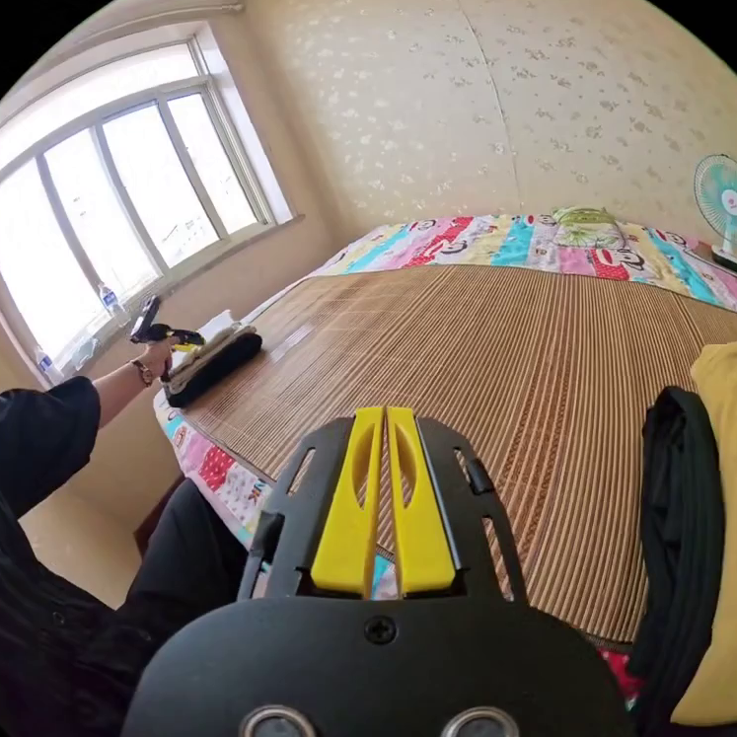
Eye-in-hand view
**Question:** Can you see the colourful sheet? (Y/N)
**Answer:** Y

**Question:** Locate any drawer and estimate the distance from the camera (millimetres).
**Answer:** no drawer in this image

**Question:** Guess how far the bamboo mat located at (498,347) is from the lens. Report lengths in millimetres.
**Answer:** 588

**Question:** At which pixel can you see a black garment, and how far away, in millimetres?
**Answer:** (212,368), 899 millimetres

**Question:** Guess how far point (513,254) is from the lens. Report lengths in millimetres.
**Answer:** 1029

